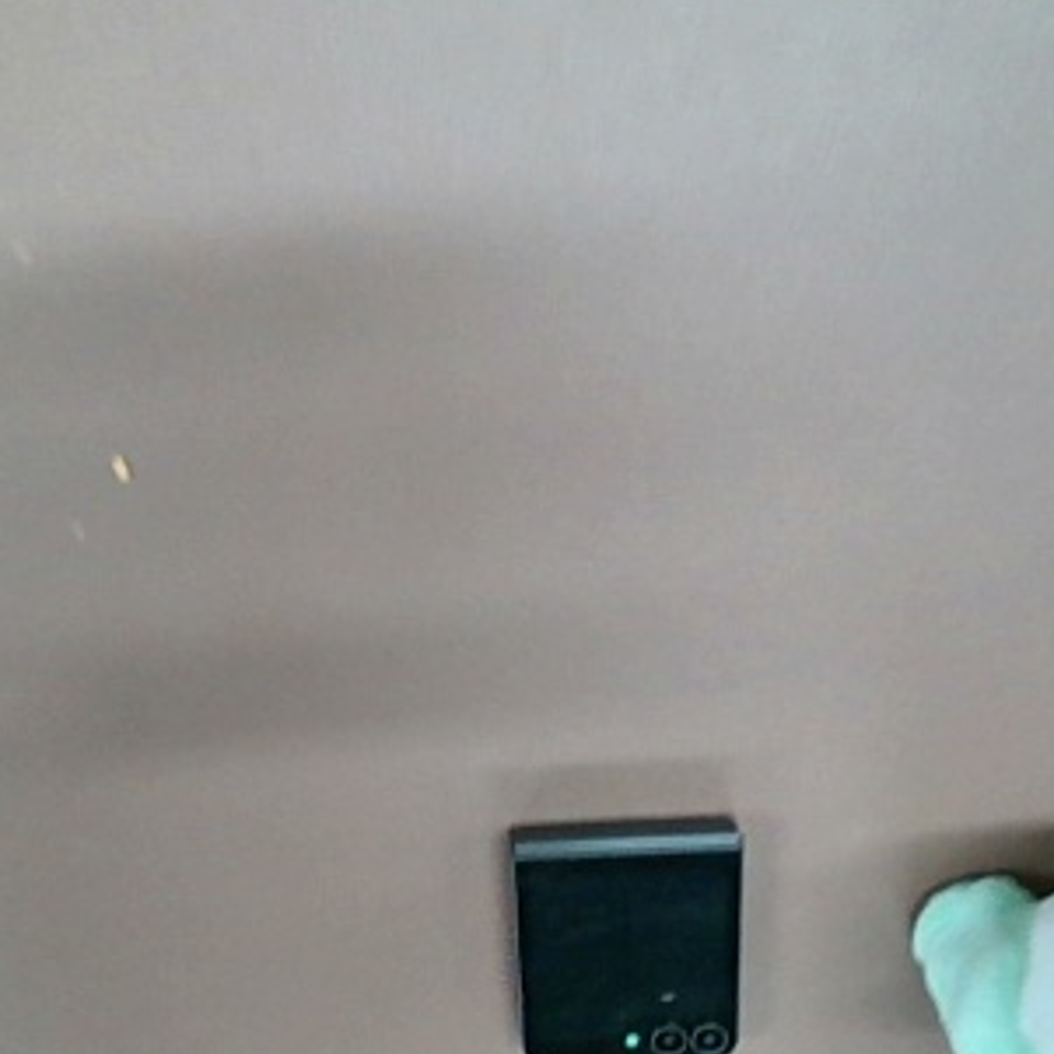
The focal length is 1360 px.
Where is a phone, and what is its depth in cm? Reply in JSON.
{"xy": [625, 943], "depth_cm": 42.5}
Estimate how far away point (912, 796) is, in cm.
42.0
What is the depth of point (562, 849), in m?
0.416
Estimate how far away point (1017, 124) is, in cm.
34.8
